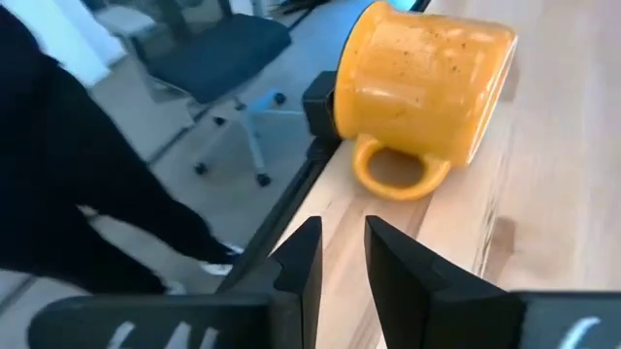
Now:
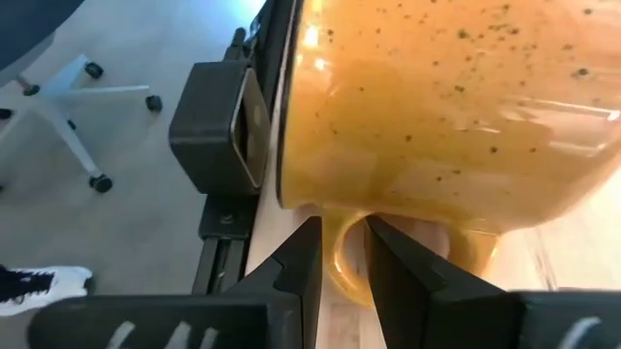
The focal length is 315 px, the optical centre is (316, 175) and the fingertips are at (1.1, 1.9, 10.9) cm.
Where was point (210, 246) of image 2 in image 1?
[306, 164]
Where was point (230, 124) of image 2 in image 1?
[328, 95]
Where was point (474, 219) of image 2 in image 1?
[430, 151]
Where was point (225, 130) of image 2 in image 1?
[324, 96]
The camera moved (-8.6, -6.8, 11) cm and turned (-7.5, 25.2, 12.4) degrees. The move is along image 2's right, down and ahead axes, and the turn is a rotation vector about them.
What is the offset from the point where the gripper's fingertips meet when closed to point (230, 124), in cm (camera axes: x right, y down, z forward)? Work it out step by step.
Match in image 1: (328, 95)
Lens distortion: small
With the camera's turn undone = (328, 95) rotated by (7.5, -25.2, -12.4) degrees = (154, 54)
Parallax in x = 154 - 230 = -76 px
Pixels from centre = 154 - 316 = -162 px
Depth = (focal length * move right - pixels from centre * move ahead) / parallax = (315 * (-8.6) - (-162) * 11) / (-76) = (-2709 - (-1782)) / (-76) = -927 / (-76) = 12.2 cm
Right of the camera = (x - centre x) * depth / focal length = (230 - 316) * 12.2 / 315 = -3.3 cm
Down from the camera = (y - centre y) * depth / focal length = (124 - 175) * 12.2 / 315 = -2.0 cm
From the fingertips = (right, down, depth) - fingertips = (-3.3, -2.0, 12.2) - (1.1, 1.9, 10.9) = (-4.4, -3.9, 1.3) cm
Between the fingers? no
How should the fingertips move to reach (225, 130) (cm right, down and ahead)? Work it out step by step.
Match in image 1: (324, 96)
Lens distortion: small
With the camera's turn undone = (324, 96) rotated by (7.5, -25.2, -12.4) degrees = (149, 56)
Parallax in x = 149 - 225 = -76 px
Pixels from centre = 149 - 316 = -167 px
Depth = (focal length * move right - pixels from centre * move ahead) / parallax = (315 * (-8.6) - (-167) * 11) / (-76) = (-2709 - (-1837)) / (-76) = -872 / (-76) = 11.5 cm
Right of the camera = (x - centre x) * depth / focal length = (225 - 316) * 11.5 / 315 = -3.3 cm
Down from the camera = (y - centre y) * depth / focal length = (130 - 175) * 11.5 / 315 = -1.6 cm
From the fingertips = (right, down, depth) - fingertips = (-3.3, -1.6, 11.5) - (1.1, 1.9, 10.9) = (-4.4, -3.5, 0.6) cm
Between the fingers? no
